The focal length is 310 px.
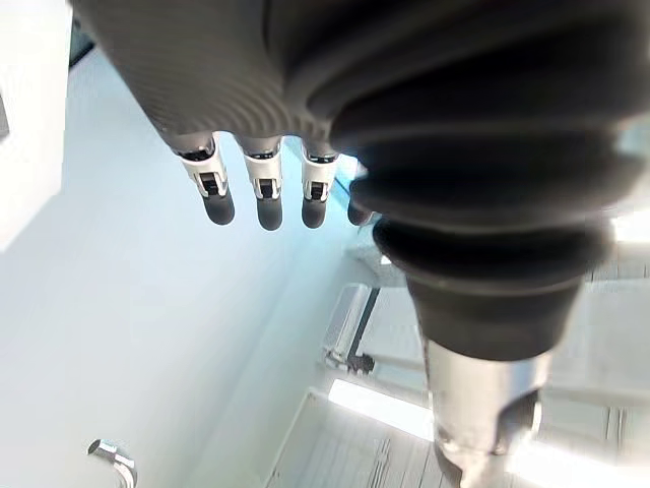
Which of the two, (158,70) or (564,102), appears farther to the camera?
(158,70)

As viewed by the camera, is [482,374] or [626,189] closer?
[626,189]

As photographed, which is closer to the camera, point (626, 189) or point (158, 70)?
point (626, 189)

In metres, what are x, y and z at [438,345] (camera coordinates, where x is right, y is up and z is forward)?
(0.028, -0.024, 0.082)

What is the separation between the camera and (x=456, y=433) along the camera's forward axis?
0.314ft

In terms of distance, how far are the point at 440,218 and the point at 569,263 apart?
24 millimetres

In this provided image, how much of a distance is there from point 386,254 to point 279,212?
123mm

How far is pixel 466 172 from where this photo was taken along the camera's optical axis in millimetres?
51

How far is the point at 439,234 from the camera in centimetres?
6.2

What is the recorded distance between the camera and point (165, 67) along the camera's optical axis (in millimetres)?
65

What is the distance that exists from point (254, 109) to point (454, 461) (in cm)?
11.8

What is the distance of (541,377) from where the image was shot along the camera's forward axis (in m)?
0.083

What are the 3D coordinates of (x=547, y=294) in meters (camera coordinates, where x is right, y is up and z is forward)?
(0.043, -0.008, 0.061)

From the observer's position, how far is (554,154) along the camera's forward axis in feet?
0.150

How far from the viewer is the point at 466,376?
83mm

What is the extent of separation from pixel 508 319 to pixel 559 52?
0.159ft

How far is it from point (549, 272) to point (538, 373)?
42mm

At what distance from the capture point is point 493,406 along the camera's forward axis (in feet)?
0.282

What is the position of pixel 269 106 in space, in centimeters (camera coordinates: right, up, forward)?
(-1.4, 3.3, 6.9)

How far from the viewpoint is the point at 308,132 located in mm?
81

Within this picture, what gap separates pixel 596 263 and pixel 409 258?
1.29 inches
